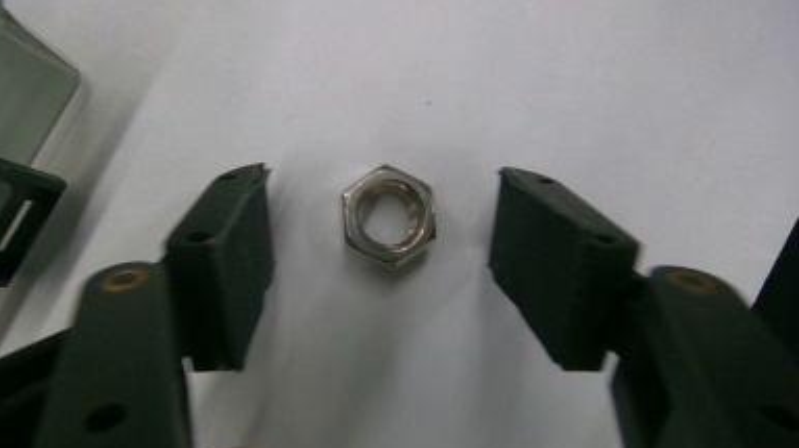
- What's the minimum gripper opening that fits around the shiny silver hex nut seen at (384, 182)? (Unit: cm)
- 2.0 cm
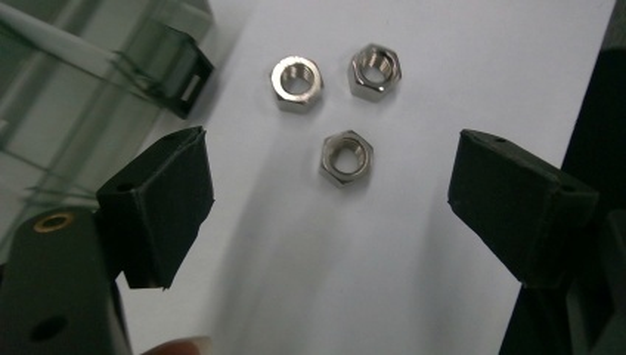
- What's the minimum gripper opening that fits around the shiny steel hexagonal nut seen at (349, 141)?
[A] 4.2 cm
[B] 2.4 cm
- B
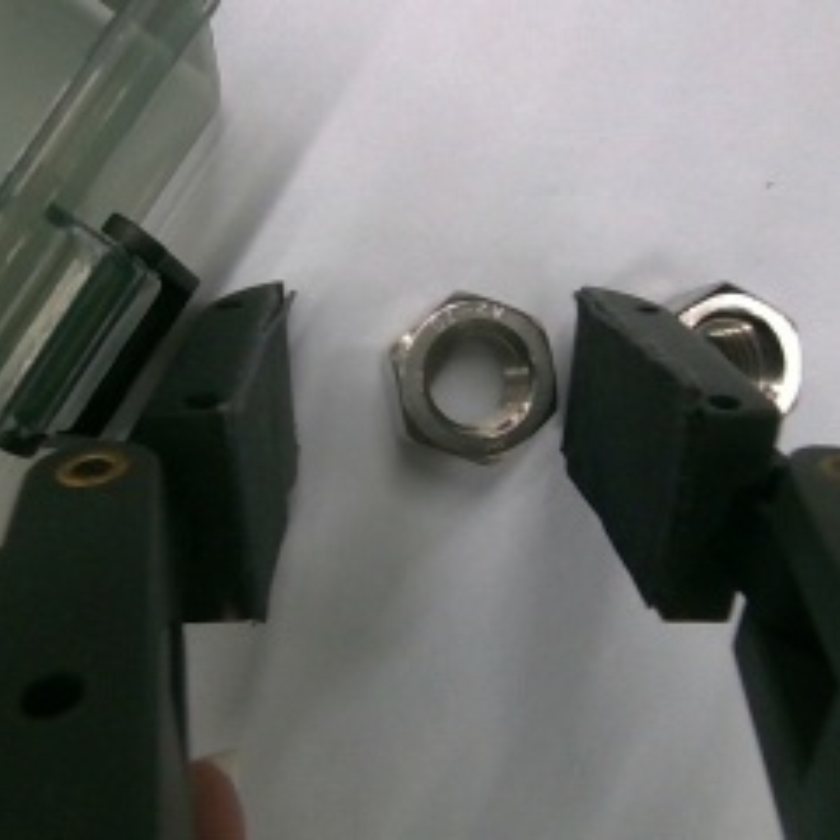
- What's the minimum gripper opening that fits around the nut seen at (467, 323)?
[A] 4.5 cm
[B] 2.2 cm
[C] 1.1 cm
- B
